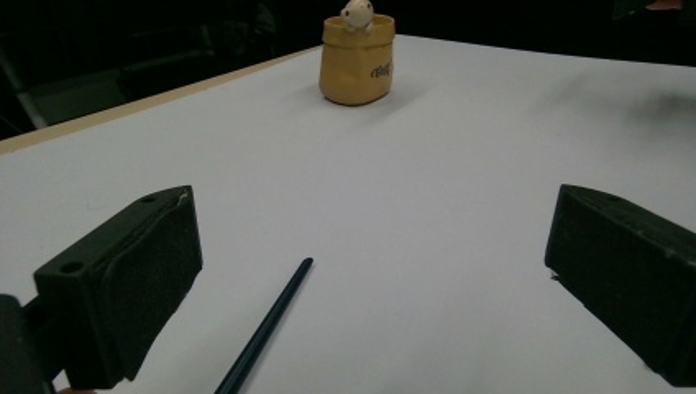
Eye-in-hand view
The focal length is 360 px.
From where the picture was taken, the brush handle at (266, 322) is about 16.2 centimeters away.
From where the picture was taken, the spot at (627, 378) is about 14.3 centimeters away.
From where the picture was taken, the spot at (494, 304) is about 17.3 centimeters away.
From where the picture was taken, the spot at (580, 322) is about 16.3 centimeters away.
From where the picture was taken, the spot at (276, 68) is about 50.4 centimeters away.
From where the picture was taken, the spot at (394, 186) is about 25.7 centimeters away.
